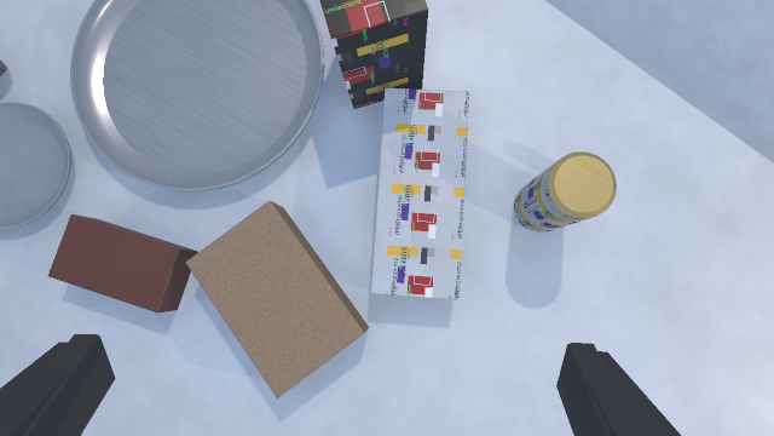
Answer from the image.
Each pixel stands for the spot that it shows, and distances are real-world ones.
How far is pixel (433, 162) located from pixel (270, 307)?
20.4 centimeters
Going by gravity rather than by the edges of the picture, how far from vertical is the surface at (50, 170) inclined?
90 degrees
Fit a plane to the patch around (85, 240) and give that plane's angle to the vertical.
90 degrees
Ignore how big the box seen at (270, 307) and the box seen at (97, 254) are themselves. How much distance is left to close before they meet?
1.5 centimeters
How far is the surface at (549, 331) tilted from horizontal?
0 degrees
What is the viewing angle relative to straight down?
7 degrees
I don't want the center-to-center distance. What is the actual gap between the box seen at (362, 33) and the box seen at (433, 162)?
0.6 centimeters
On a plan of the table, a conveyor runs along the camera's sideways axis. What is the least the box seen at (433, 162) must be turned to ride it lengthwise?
86 degrees
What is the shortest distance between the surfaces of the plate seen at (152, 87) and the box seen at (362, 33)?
1.1 centimeters
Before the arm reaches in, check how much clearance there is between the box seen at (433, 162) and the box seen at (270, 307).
2.5 centimeters
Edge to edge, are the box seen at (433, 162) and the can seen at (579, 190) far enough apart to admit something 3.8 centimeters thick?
Yes
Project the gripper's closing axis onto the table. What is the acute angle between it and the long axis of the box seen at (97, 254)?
16 degrees
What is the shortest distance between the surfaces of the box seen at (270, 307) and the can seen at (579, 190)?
18.8 centimeters
